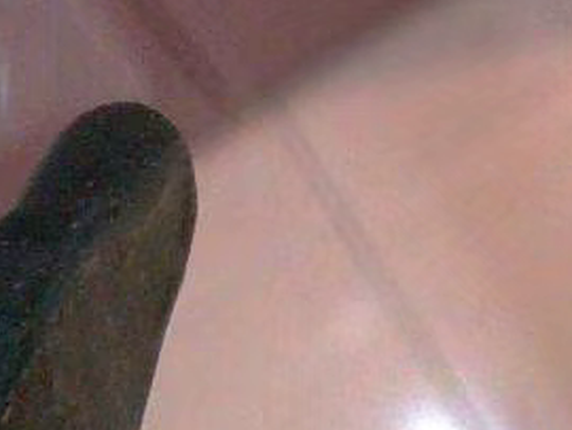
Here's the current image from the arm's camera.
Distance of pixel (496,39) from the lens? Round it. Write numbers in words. eighty-one centimetres
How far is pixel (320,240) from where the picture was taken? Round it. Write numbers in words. eighty-one centimetres
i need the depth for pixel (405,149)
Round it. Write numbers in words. eighty-one centimetres
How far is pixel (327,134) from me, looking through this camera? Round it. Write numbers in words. eighty-three centimetres
